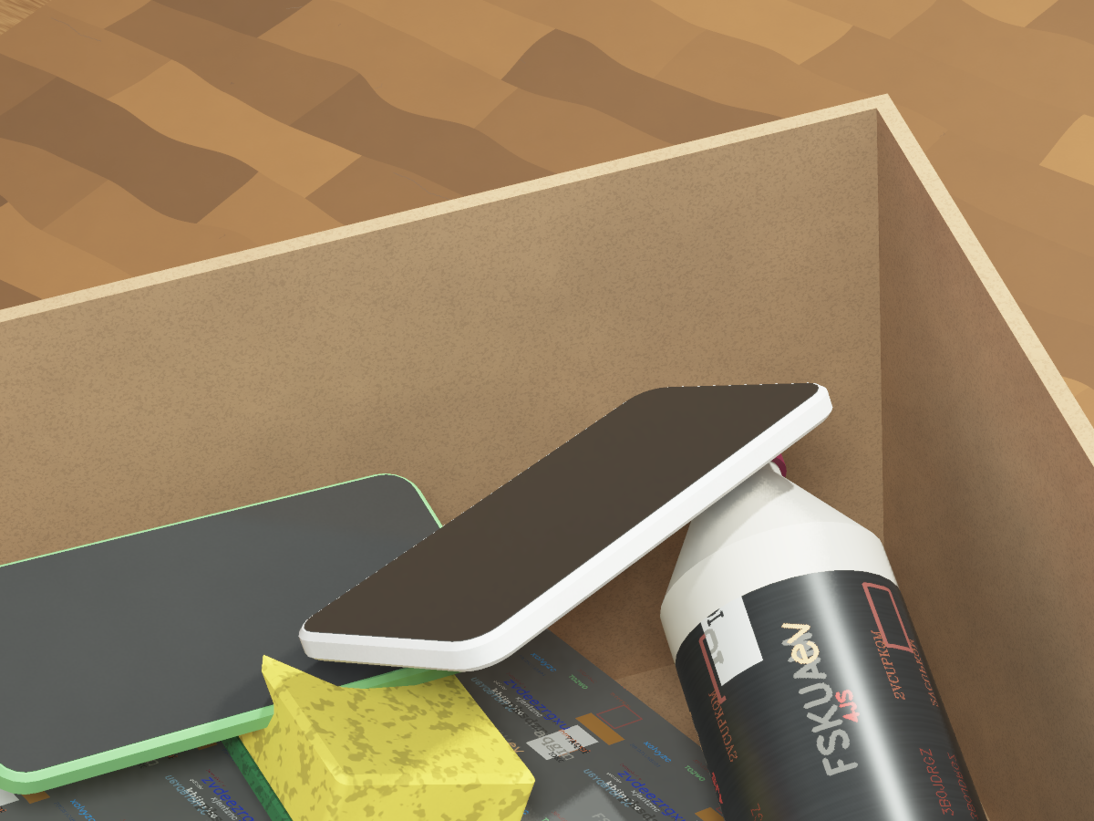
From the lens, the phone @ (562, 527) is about 70.1 centimetres away.
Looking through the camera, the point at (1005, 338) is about 71.1 centimetres away.
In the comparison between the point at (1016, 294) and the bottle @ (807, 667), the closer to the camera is the bottle @ (807, 667).
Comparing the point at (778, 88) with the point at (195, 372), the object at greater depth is the point at (778, 88).
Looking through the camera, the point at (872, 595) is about 72.1 centimetres away.
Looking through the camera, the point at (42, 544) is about 80.5 centimetres away.
